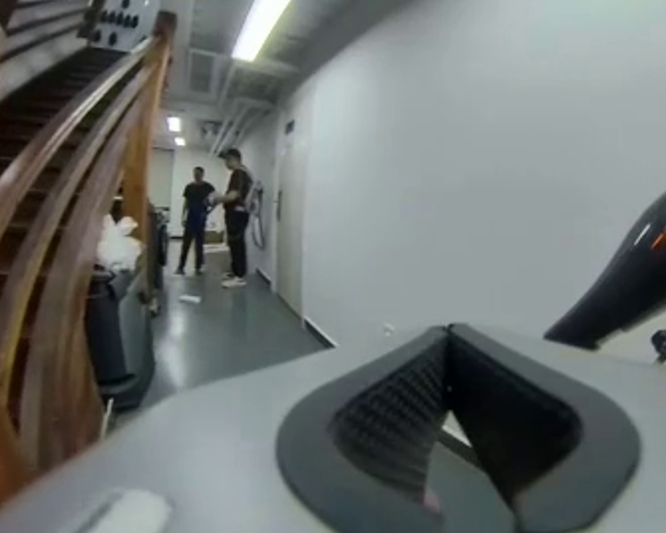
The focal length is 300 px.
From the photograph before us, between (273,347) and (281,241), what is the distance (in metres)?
1.220

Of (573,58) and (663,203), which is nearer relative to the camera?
(663,203)

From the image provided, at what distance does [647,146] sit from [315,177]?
2.148 m

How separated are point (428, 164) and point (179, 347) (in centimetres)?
212.0

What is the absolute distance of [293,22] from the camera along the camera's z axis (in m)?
2.151

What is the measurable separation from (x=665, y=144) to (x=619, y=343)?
1.759 feet

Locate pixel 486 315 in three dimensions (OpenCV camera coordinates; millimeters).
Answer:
(516, 194, 975)

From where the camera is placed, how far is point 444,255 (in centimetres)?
113.6

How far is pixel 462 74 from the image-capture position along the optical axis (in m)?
0.933

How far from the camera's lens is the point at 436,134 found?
3.622 feet

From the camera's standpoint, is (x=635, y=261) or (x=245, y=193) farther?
(x=245, y=193)

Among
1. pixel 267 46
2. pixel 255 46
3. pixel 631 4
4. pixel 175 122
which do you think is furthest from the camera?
pixel 175 122

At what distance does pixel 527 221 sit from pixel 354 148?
1.231 m

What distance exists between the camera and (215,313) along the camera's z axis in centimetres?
291.3

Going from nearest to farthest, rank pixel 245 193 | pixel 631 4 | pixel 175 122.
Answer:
pixel 631 4 → pixel 245 193 → pixel 175 122

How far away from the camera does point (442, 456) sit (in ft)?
4.180

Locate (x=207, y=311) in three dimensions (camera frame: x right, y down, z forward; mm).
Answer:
(-1153, 433, 2931)

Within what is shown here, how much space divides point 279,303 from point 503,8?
3.031m

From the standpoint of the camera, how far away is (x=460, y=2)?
878 millimetres

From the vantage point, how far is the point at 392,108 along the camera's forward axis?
4.489 feet

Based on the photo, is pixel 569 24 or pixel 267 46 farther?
pixel 267 46

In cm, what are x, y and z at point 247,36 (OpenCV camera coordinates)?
(-77.2, -165.0, 191.7)

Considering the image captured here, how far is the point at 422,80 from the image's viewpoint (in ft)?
3.780
